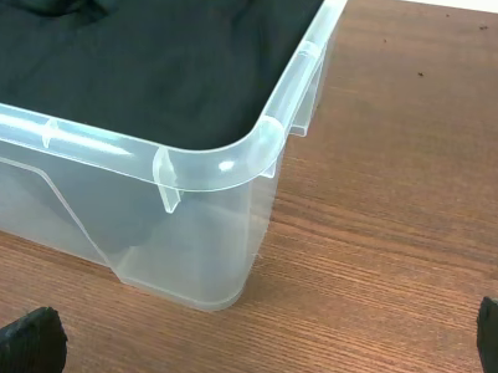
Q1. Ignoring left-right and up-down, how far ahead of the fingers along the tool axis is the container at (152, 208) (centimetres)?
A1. 7.5

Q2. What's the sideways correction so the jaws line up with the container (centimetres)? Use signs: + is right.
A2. -4.3

